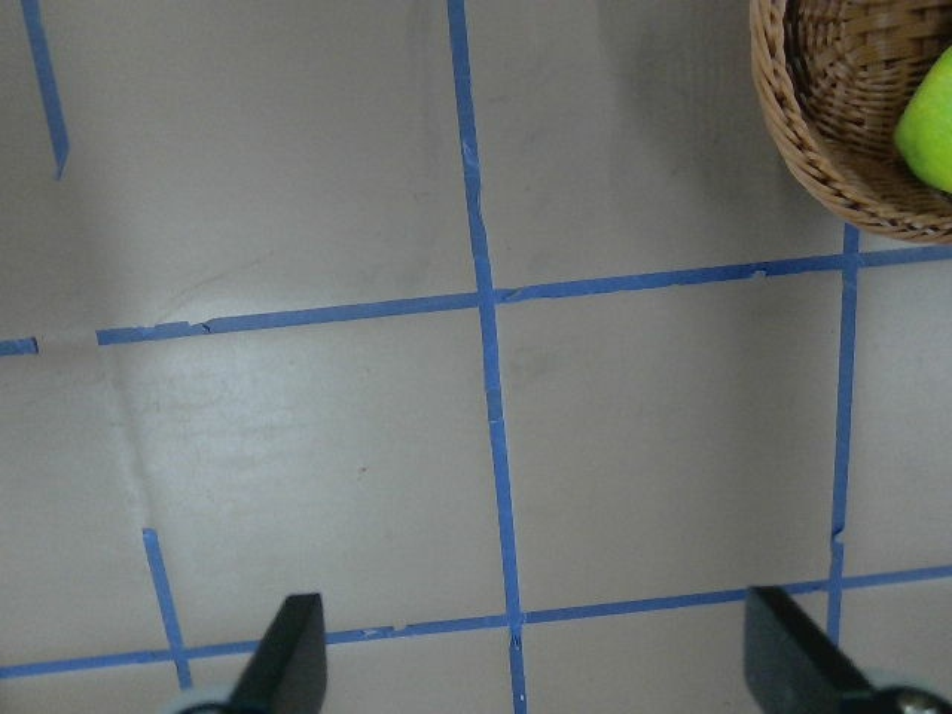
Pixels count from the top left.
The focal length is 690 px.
Up or down relative to the camera picture to get the arm pointing at the apple located at (924, 133)?

Up

Is the apple located at (924, 133) beyond where the jaws end up after a 4 inches advance along their pointing direction? Reply YES or NO.

YES

How far do the fingertips need to slide left or right to match up with the apple located at (924, 133)? A rough figure will do.

9 inches to the right

